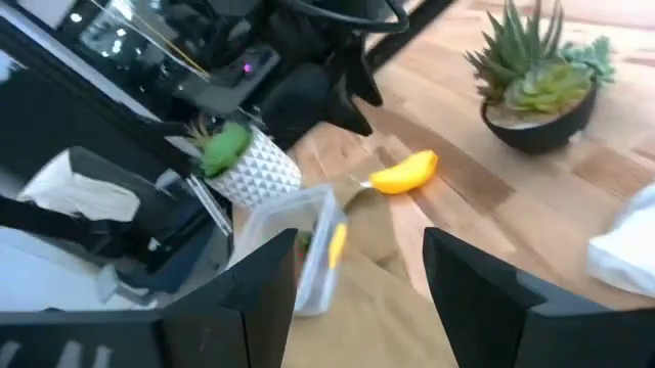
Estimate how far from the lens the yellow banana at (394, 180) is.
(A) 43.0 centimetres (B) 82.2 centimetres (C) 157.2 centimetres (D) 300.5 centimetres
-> (A)
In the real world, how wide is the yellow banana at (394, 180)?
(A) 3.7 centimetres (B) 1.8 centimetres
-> (A)
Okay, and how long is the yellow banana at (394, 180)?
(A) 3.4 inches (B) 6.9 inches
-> (A)
